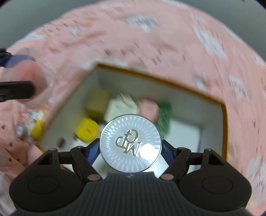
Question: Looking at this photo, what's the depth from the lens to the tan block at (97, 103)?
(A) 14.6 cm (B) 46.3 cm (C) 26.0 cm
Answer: C

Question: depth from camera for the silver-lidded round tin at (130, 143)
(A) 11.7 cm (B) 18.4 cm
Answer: A

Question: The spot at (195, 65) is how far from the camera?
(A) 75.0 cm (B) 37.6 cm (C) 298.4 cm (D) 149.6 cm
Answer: B

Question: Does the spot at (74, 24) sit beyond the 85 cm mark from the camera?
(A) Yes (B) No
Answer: B

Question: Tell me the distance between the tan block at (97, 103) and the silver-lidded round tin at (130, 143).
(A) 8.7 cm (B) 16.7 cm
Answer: B

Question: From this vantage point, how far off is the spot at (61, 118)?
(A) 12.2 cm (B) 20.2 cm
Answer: B

